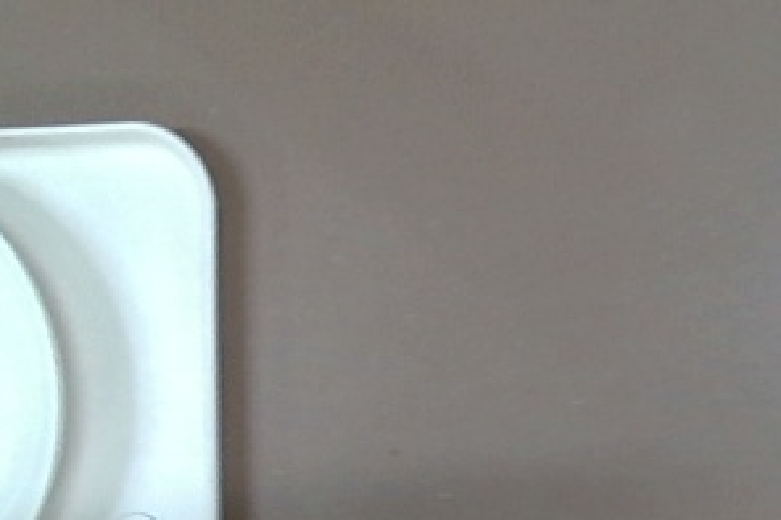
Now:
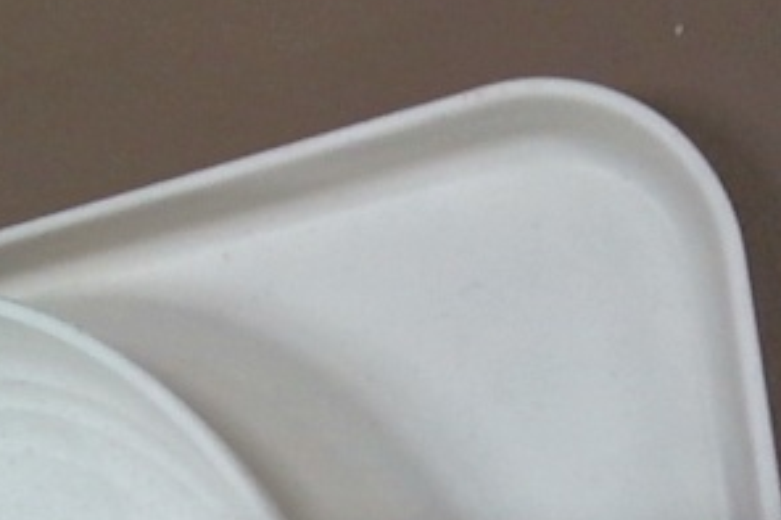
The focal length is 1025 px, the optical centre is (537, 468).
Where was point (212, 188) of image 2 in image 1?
[14, 132]
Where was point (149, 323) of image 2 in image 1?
out of view
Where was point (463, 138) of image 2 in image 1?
[121, 134]
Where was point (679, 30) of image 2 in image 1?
[211, 107]
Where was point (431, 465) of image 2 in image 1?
[97, 264]
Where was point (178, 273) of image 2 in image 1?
out of view
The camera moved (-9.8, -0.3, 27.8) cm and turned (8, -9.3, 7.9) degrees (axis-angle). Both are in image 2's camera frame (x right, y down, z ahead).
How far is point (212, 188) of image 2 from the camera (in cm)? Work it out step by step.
In image 1: (14, 132)
Lens distortion: small
Without the rotation = (14, 132) rotated by (-8, 9.3, -7.9) degrees = (194, 357)
Disparity in y = 357 - 188 = 169 px
Pixels from centre = 357 - 468 = -111 px
Depth = (focal length * move down - pixels from centre * move ahead) / disparity = (1025 * (-0.3) - (-111) * 27.8) / 169 = (-307.5 - (-3085.8)) / 169 = 2778.3 / 169 = 16.4 cm
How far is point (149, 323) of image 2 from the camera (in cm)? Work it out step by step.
In image 1: out of view, so can't triangulate
Depth ~ 18.5 cm
